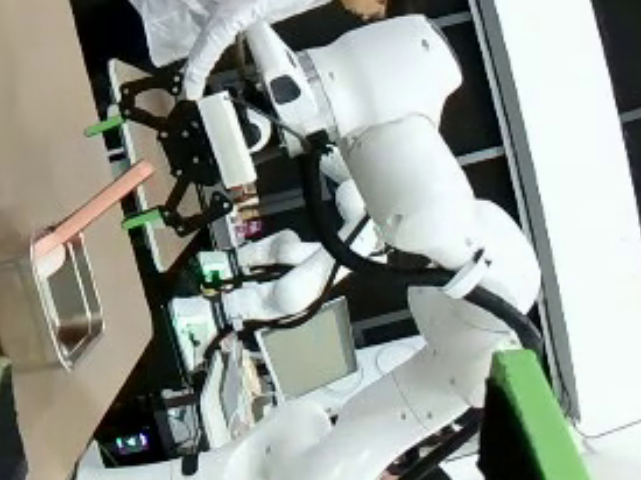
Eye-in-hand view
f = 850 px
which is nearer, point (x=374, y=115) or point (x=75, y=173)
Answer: point (x=374, y=115)
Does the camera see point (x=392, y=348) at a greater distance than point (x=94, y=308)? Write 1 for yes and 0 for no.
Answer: 1
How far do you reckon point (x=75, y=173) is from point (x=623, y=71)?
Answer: 419 centimeters
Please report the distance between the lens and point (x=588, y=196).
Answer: 472 centimeters
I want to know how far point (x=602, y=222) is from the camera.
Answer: 475 centimeters
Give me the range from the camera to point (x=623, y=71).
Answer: 463 centimeters
